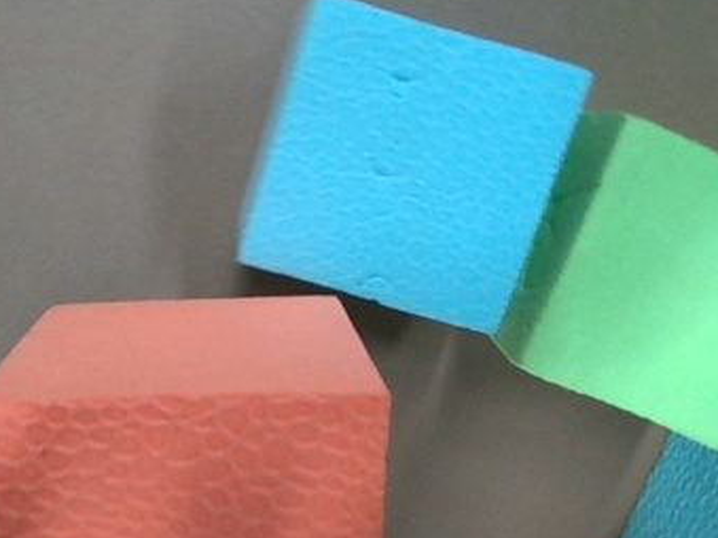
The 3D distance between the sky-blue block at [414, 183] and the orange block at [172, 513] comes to 8.8 cm.
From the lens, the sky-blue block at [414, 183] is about 17.5 cm away.
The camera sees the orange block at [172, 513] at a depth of 11.6 cm.
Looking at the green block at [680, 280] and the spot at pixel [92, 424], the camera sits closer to the spot at pixel [92, 424].
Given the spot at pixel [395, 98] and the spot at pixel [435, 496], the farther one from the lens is the spot at pixel [435, 496].
